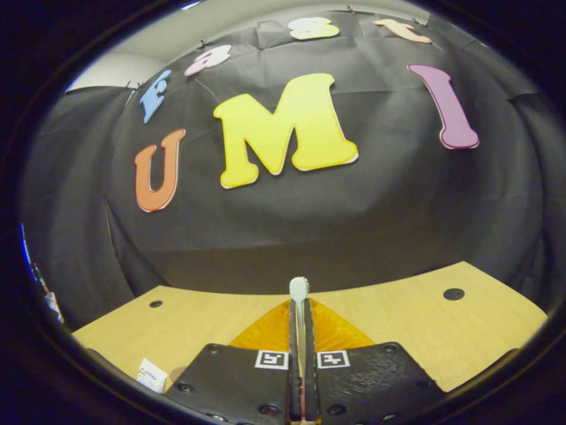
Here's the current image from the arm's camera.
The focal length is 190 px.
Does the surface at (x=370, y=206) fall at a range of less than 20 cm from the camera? No.
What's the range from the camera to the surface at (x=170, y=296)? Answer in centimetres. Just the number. 52.2
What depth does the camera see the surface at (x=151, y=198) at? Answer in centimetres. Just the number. 53.2
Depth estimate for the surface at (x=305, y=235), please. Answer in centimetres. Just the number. 41.4
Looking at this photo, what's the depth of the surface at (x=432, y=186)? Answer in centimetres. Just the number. 31.9
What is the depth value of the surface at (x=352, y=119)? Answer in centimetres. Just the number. 35.4
